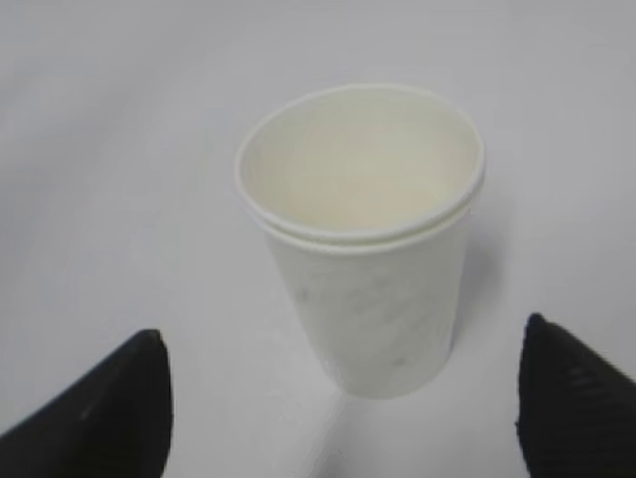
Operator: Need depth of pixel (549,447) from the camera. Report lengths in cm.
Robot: I'd estimate 10.0 centimetres.
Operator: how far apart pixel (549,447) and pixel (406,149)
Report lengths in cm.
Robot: Roughly 12.7 centimetres in a straight line.
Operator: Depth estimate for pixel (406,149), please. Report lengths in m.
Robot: Close to 0.210 metres.
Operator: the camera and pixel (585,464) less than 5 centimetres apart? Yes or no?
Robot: No.
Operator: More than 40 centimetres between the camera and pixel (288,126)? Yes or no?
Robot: No.
